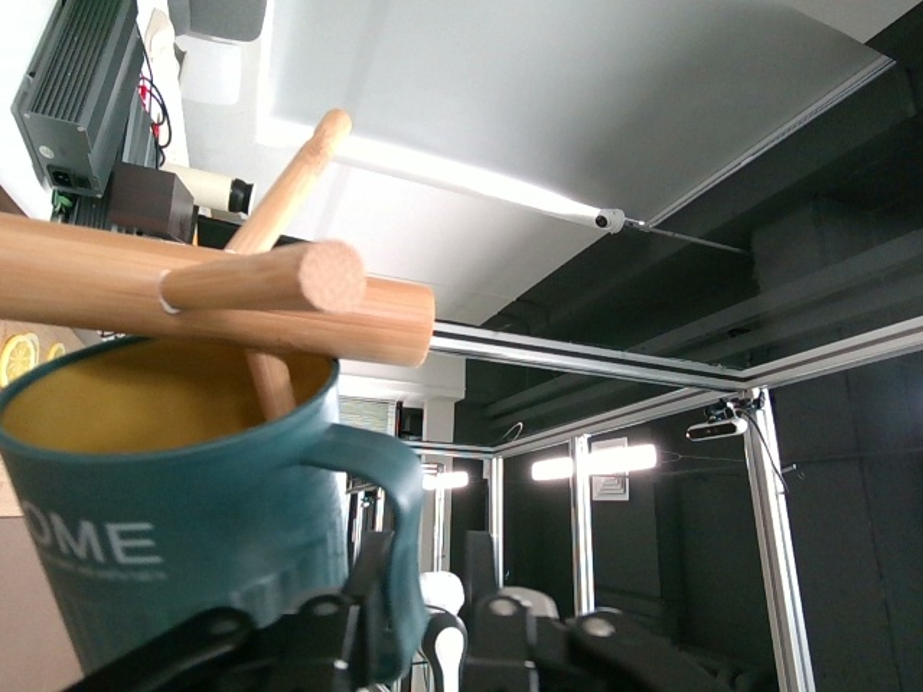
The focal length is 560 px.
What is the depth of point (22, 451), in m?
0.112
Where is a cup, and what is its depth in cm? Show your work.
Pixel: (175, 505)
Opposite edges: (21, 503), (419, 513)
Apparent span = sqrt((419 - 21)^2 + (513 - 503)^2) = 398 px
Actual span: about 8.4 cm
Depth = focal length * actual span / apparent span = 560 * 8.4 / 398 = 11.8 cm
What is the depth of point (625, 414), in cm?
142.9
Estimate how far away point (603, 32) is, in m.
2.544
